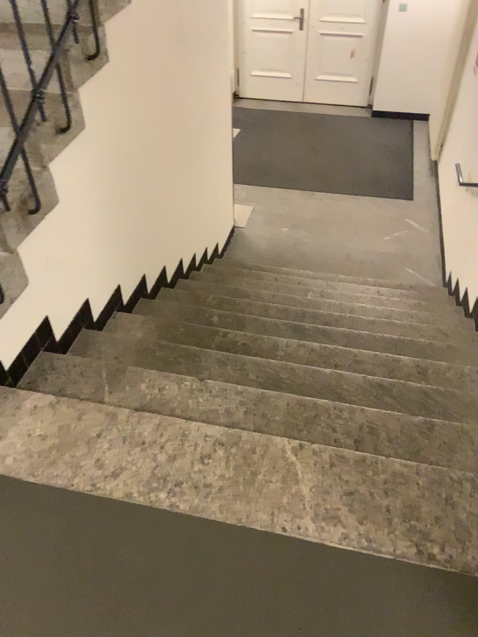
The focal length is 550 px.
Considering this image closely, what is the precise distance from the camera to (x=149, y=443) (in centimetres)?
165

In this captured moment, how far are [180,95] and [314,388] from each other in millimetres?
2057

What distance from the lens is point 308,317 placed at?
3156 mm

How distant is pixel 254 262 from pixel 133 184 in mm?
1809

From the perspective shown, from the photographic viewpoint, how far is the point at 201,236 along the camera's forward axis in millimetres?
4295

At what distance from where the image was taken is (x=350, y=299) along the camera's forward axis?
3701 millimetres

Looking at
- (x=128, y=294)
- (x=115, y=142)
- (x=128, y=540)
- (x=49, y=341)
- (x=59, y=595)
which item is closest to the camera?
(x=59, y=595)

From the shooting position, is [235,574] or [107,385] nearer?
[235,574]

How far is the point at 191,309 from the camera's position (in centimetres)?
307

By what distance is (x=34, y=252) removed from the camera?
79.0 inches

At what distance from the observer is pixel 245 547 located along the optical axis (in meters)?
1.41

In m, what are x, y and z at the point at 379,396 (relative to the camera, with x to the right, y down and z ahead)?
(0.55, 0.30, 2.15)

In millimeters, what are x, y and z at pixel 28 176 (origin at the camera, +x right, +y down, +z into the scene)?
(-723, -489, 1903)

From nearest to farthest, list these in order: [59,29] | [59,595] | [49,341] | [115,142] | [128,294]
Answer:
[59,595] < [59,29] < [49,341] < [115,142] < [128,294]

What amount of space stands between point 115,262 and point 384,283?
7.49 feet

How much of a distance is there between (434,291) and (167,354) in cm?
265

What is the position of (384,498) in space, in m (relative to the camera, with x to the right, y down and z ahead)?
(0.40, 0.49, 1.51)

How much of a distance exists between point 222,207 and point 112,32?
269 cm

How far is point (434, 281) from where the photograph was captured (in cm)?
450

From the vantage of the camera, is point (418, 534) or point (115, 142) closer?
point (418, 534)

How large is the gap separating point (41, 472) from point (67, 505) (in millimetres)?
142

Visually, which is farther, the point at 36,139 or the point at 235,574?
the point at 36,139

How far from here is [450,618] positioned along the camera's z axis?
1289 millimetres
